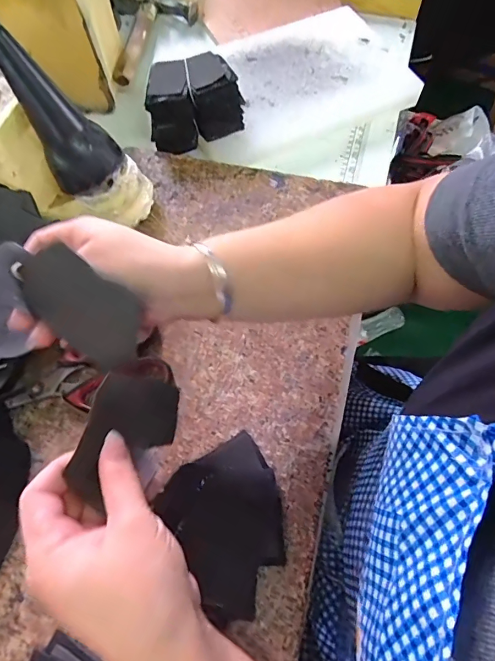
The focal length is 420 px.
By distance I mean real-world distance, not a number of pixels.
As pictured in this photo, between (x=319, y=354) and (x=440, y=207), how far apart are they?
165 mm

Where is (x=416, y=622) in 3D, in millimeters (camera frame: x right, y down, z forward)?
(68, 118, 168)

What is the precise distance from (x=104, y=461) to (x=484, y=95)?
170.4cm

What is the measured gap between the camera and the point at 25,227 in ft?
1.313

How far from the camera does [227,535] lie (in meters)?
0.318

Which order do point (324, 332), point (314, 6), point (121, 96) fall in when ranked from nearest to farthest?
1. point (324, 332)
2. point (121, 96)
3. point (314, 6)

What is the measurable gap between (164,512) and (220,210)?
309 mm

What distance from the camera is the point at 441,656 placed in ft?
0.495

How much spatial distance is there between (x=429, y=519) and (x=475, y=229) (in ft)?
0.556

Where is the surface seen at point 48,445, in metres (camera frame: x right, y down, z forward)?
(-0.172, 0.099, 0.359)

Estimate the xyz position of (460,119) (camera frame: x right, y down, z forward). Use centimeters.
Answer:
(43.4, -43.0, 84.9)

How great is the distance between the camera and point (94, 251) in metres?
0.259

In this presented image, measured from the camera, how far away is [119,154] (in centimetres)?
40.6

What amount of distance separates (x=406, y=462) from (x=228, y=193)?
1.159ft

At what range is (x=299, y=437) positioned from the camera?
360 mm

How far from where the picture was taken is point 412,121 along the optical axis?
0.852 meters

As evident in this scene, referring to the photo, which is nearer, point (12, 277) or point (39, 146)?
point (12, 277)

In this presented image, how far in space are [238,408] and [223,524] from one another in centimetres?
9.6

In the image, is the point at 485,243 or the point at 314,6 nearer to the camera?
the point at 485,243

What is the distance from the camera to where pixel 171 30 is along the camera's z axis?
62.4 cm

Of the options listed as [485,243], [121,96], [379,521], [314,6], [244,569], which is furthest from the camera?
[314,6]

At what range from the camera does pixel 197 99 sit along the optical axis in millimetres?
461

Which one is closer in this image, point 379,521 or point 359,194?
point 379,521
